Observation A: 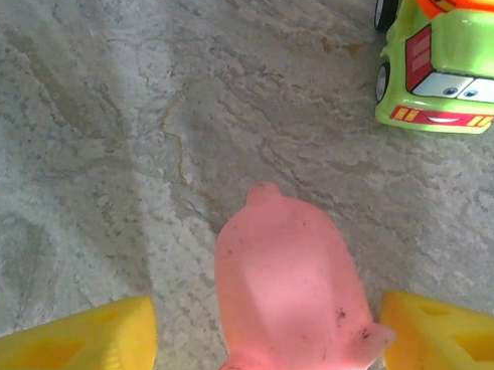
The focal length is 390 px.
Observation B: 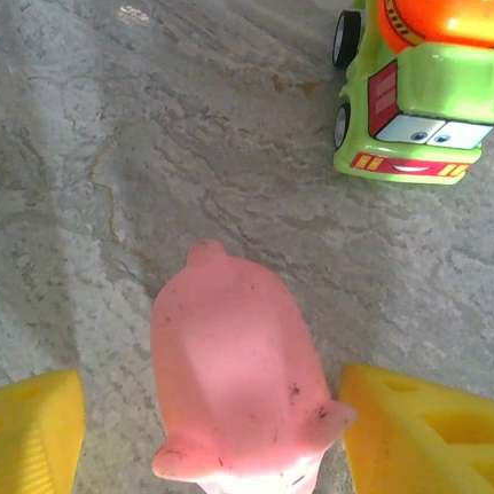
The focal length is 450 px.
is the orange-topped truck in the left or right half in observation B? right
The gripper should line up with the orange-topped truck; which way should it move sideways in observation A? right
